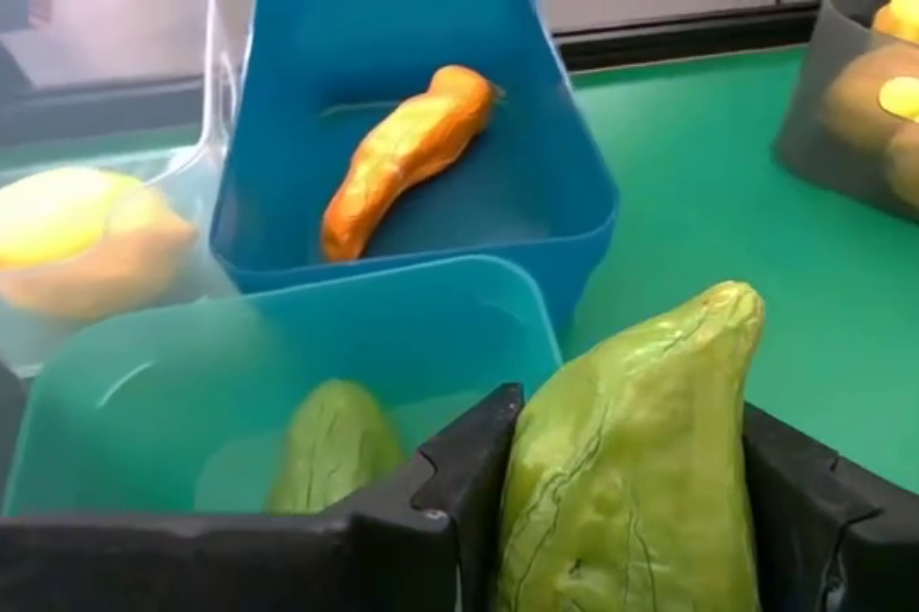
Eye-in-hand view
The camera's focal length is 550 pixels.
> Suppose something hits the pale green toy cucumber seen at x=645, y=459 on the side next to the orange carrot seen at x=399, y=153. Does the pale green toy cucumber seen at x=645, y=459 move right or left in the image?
Right.
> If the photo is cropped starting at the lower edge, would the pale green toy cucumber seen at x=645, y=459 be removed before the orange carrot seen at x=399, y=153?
Yes.
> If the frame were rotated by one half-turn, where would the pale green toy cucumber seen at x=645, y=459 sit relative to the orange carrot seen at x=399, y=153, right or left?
Left.
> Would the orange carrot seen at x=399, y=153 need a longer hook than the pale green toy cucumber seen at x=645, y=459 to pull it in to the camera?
Yes.
